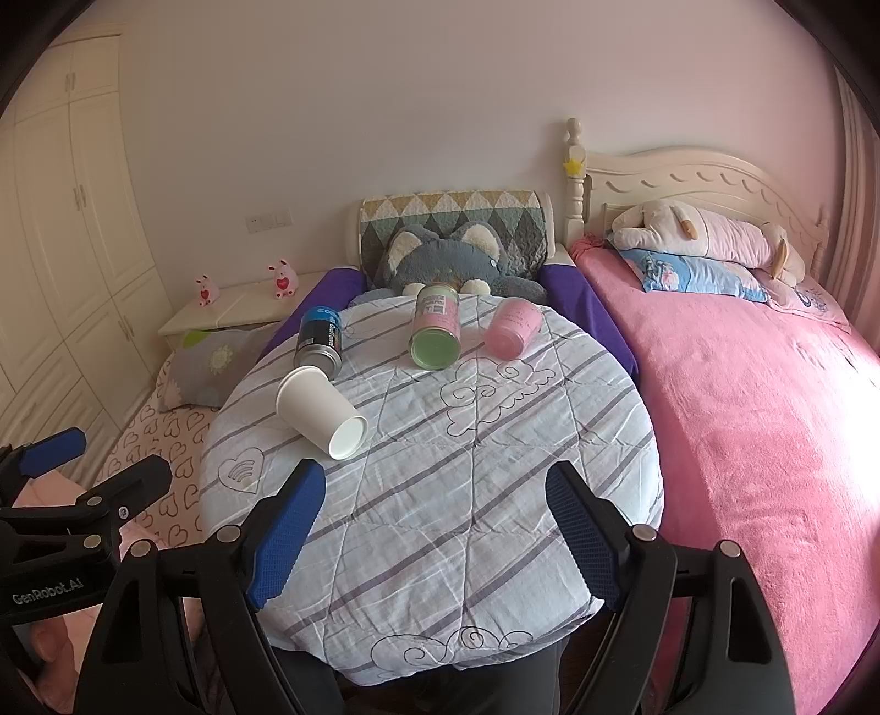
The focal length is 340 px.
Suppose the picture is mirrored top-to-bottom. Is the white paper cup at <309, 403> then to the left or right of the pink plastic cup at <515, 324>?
left
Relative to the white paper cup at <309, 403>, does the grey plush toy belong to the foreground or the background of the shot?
the background
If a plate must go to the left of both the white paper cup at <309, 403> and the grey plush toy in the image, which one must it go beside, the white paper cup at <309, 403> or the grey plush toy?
the white paper cup
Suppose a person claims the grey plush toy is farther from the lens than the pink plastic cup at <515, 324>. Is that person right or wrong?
right
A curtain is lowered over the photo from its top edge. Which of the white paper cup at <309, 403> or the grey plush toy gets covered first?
the grey plush toy
